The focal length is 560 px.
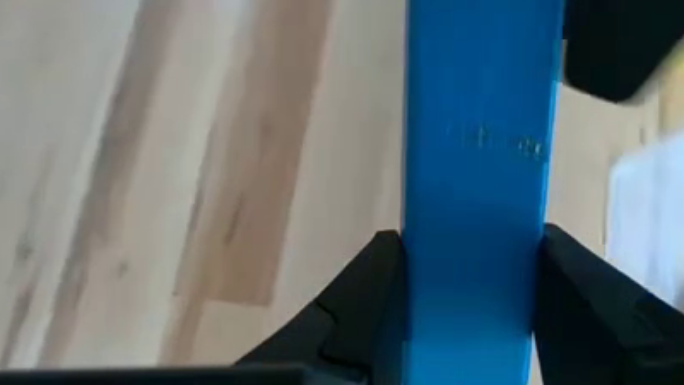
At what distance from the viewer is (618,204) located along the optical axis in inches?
12.90

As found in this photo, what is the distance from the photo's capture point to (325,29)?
0.939 ft

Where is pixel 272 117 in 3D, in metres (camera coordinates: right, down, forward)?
(-0.033, -0.037, 0.276)

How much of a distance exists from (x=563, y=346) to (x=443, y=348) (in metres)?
0.029

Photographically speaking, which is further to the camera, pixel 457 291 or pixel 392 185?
pixel 392 185

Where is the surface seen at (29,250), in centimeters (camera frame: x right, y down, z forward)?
(-12.7, 2.3, 24.6)

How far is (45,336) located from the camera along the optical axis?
0.245 meters

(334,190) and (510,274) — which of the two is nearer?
(510,274)

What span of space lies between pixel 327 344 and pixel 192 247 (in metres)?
0.207

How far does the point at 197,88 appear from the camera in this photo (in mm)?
267

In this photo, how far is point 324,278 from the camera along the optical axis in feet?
0.907

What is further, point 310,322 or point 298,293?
point 298,293

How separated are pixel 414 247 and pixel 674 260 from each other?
1.039ft

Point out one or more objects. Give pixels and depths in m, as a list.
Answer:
- blue bar [483, 173]: 0.088 m

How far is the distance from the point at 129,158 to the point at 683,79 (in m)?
0.347

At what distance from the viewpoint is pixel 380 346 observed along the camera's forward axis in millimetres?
68

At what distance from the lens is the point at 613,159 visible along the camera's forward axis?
1.080ft

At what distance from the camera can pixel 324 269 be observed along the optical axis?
0.277 m
